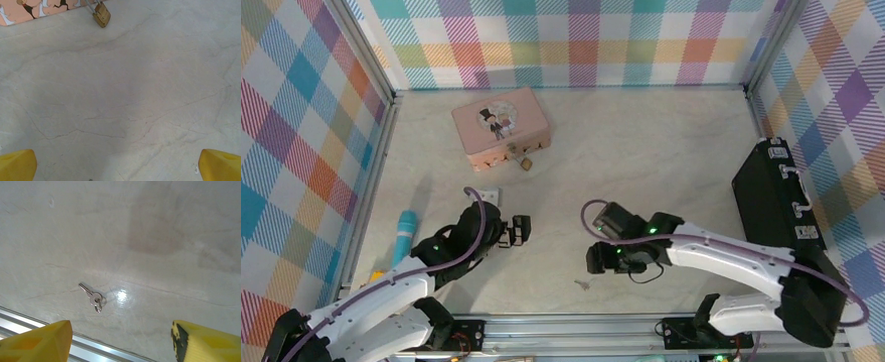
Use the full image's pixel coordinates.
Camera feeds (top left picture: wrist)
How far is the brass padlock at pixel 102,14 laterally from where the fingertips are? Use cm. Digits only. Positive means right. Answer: -2.1
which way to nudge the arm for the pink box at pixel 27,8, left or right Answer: left
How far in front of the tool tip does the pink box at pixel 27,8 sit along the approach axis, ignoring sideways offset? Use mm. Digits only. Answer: 189
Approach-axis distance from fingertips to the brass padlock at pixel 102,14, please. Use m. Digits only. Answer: 0.214
